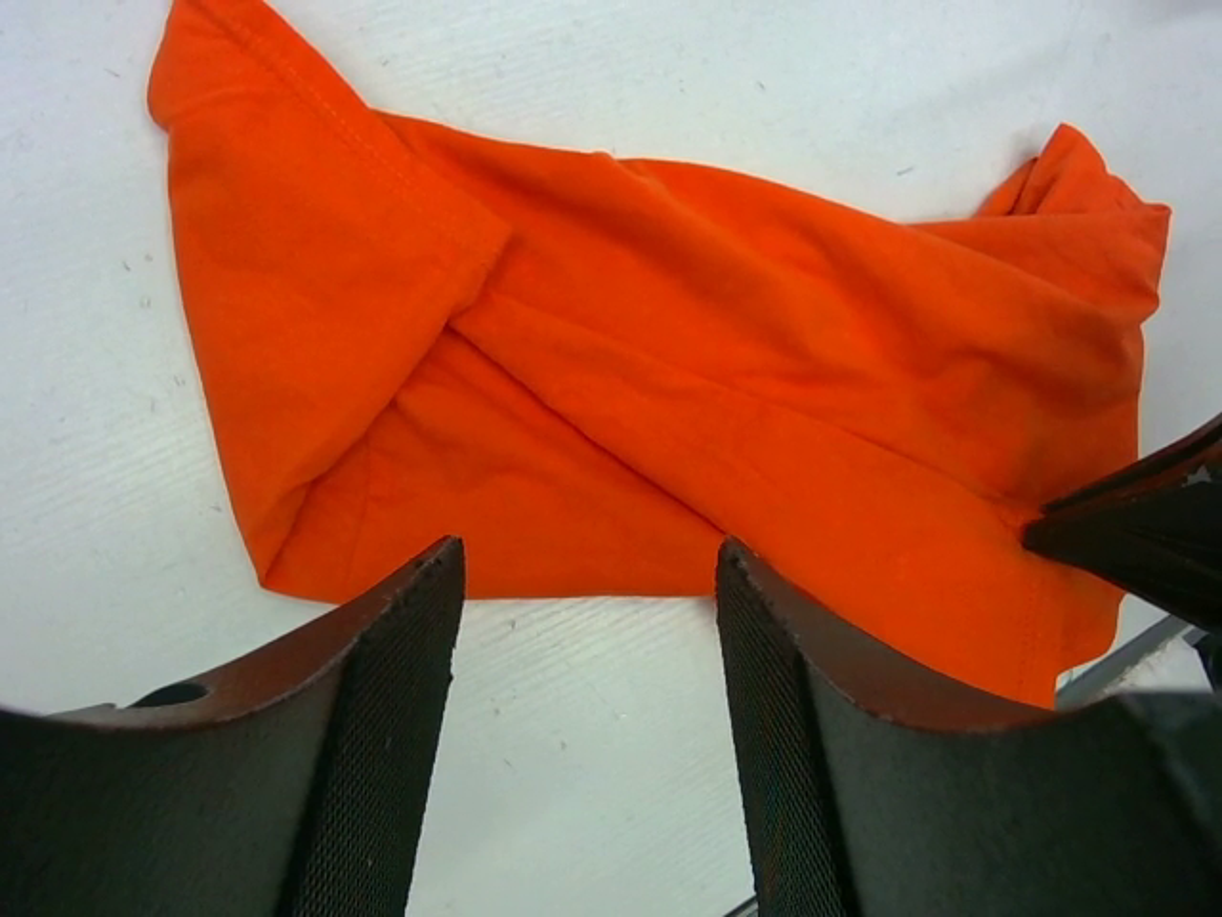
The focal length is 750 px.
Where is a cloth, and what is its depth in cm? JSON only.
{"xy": [587, 363], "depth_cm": 29.5}
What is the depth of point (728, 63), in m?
0.334
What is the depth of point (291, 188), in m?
0.262
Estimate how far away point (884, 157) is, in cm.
35.6
